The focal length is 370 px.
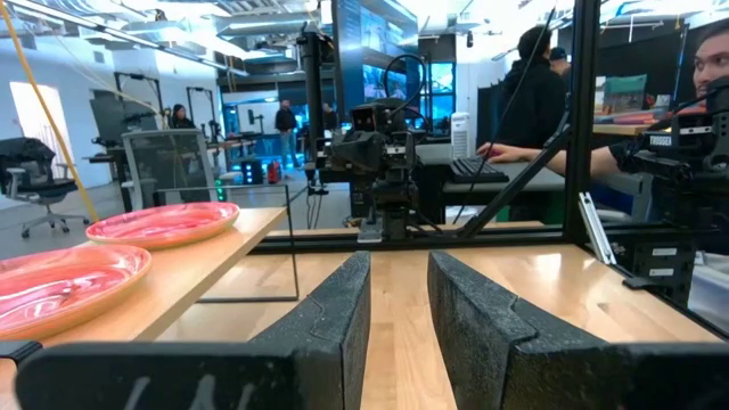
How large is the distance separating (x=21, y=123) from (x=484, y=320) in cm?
642.9

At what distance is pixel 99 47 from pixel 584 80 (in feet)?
18.86

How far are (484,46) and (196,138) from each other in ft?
12.54

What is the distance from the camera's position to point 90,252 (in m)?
0.32

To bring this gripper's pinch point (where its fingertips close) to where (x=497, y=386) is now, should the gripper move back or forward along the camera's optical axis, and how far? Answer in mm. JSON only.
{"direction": "back", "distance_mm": 46}

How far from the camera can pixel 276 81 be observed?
5.08 meters

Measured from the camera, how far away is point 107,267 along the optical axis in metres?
0.30

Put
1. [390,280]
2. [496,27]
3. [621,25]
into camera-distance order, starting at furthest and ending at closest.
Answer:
[496,27]
[621,25]
[390,280]

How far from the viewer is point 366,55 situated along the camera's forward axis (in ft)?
3.81

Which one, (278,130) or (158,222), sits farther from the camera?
(278,130)

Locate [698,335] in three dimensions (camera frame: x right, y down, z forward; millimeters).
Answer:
(393, 151, 433)

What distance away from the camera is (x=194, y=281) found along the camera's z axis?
0.30 meters

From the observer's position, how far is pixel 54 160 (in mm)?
4424

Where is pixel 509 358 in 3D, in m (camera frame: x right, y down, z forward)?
(0.023, 0.024, 0.058)

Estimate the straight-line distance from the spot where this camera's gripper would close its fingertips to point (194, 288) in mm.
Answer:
231

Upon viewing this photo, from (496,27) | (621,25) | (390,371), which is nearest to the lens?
(390,371)

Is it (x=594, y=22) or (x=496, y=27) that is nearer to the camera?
(x=594, y=22)

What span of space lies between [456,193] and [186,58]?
16.561 feet

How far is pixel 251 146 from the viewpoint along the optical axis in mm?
4947

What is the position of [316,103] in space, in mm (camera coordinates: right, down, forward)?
(-161, -331, 1160)

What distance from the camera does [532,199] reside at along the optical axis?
105.4 centimetres

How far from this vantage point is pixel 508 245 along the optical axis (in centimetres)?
77.4

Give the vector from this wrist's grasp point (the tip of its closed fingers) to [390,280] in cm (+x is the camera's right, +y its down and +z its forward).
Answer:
(2.9, 10.6, 52.7)

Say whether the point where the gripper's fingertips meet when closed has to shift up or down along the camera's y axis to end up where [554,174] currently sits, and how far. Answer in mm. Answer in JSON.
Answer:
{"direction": "up", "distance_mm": 118}

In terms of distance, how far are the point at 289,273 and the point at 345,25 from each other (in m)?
0.74

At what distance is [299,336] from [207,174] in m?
2.65

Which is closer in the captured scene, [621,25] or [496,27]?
[621,25]
